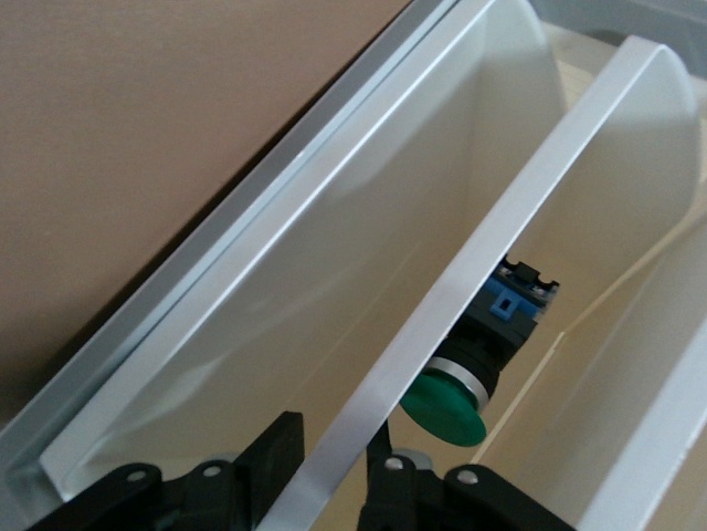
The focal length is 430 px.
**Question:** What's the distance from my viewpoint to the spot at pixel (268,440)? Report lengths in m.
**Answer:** 0.135m.

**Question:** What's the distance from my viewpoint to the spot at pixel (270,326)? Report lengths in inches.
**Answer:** 7.8in.

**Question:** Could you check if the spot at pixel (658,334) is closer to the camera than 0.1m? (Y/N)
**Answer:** N.

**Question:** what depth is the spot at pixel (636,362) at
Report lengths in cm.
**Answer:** 18.2cm.

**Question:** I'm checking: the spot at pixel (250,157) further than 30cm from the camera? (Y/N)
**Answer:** N.

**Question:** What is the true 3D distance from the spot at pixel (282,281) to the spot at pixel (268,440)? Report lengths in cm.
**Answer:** 6.5cm.

